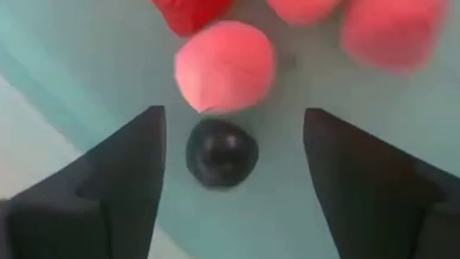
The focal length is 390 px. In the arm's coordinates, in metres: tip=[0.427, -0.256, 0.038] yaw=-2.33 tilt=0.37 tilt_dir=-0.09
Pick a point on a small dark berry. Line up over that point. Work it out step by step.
Small dark berry: pixel (221, 153)
Going straight down, the gripper lands at: (254, 113)
Offset right in the image ≈ -0.010 m
Offset up in the image ≈ -0.012 m
Image right, in the arm's axes = (cos(yaw), sin(yaw)) = (cos(-2.33), sin(-2.33)) = (-0.688, -0.725)
Image up, in the arm's axes = (-sin(yaw), cos(yaw)) = (0.725, -0.688)
Move = offset right × image right + offset up × image up = -0.010 × (-0.688, -0.725) + (-0.012) × (0.725, -0.688) = (-0.002, 0.016) m
Target = tip + move = (0.427, -0.256) + (-0.002, 0.016) = (0.425, -0.240) m
Length of the move = √((-0.002)² + 0.016²) = 0.016 m
Lined up before the move (within 0.02 m)? 0.016 < 0.02, so yes
